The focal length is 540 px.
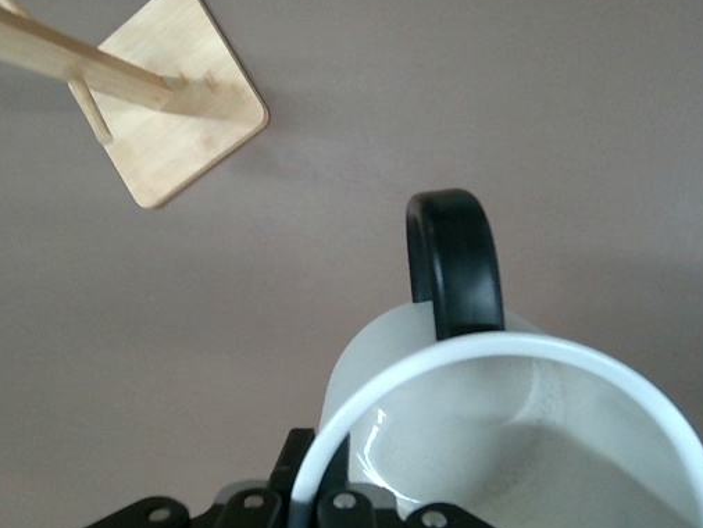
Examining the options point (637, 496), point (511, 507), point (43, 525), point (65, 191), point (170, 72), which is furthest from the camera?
point (43, 525)

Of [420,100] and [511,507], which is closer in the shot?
[511,507]

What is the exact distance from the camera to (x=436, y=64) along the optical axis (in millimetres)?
464

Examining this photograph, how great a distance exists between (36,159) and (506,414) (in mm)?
574

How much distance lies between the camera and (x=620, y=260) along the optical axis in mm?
442

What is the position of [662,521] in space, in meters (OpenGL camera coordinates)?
(0.075, -0.063, -0.129)

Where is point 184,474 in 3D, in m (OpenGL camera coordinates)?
(-0.176, -0.221, -0.557)

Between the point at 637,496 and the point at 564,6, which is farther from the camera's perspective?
the point at 564,6

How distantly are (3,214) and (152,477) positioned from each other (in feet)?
1.077

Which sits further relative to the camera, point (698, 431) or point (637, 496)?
point (698, 431)

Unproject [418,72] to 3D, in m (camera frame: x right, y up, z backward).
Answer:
(0.058, 0.165, -0.468)

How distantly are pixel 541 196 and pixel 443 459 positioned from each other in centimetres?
32.3

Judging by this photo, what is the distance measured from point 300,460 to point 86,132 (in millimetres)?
519

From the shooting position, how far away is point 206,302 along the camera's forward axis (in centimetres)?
53.4

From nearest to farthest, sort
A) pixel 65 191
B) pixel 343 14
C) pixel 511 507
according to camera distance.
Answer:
pixel 511 507
pixel 343 14
pixel 65 191

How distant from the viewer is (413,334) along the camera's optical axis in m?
0.135

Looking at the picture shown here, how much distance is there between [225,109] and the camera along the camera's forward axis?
50.2 centimetres

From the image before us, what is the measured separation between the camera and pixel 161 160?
521 mm

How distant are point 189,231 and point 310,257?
0.127 m

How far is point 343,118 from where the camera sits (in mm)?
487

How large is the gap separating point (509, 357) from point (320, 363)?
36.2 cm

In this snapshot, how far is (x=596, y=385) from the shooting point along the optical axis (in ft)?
0.477

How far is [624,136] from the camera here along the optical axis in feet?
1.424
